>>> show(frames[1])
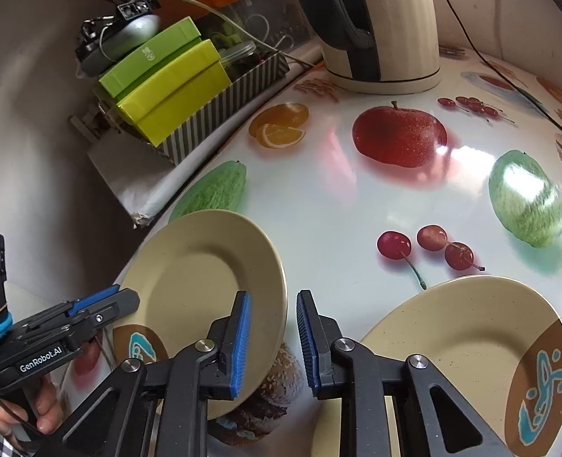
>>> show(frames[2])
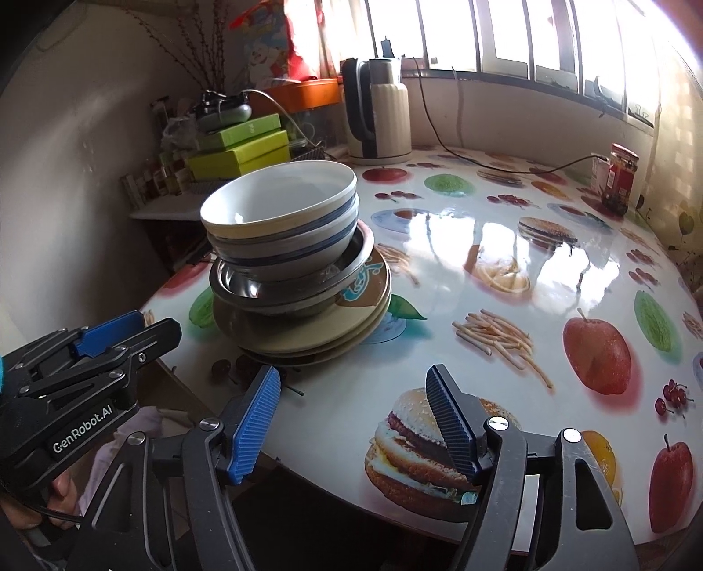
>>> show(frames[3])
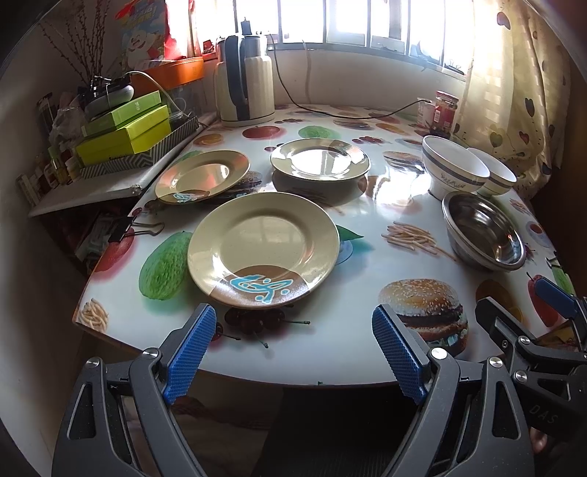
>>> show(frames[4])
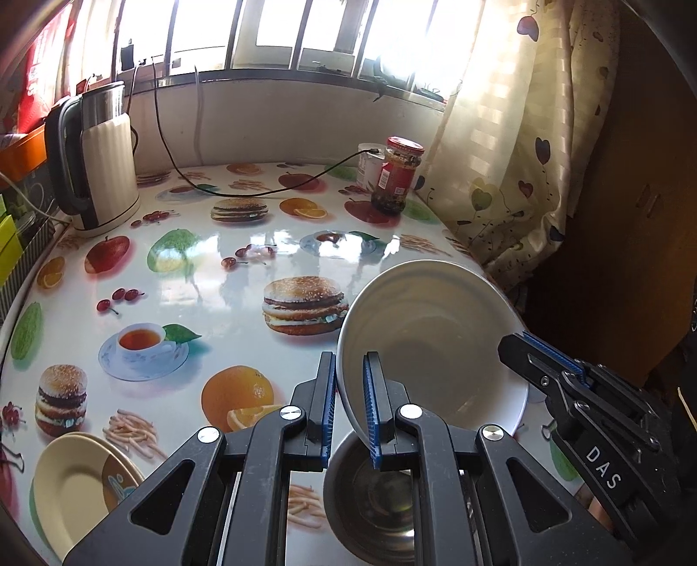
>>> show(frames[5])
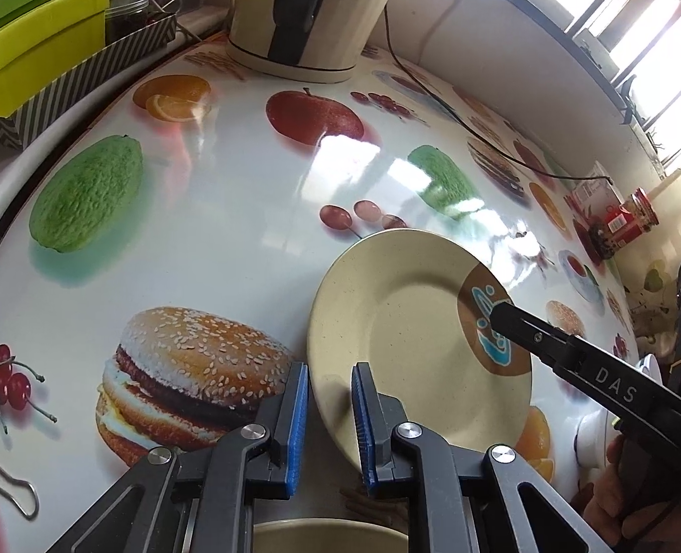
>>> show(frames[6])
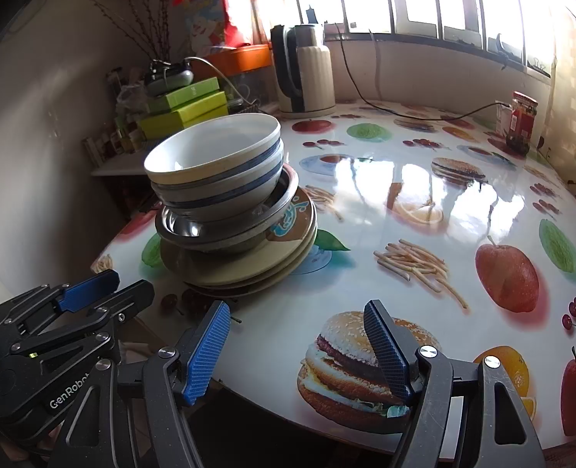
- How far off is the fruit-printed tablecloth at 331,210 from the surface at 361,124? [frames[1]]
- 9.4 cm
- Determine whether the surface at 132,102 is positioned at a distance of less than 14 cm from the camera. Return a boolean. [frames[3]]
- false
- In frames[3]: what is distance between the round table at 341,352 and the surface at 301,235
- 12.3 cm
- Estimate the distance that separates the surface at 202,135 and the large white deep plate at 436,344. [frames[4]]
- 60.2 cm
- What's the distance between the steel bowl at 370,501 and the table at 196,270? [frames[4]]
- 30.4 cm
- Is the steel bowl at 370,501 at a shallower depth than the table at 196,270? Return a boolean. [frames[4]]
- true
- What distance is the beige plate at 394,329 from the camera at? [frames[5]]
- 15.2 cm
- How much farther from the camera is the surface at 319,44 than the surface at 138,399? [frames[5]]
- 11.6 cm
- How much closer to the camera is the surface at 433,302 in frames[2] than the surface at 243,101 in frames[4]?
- 20.5 cm
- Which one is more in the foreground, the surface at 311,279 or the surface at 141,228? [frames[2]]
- the surface at 311,279
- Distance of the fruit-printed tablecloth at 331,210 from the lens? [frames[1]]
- 16.1 cm
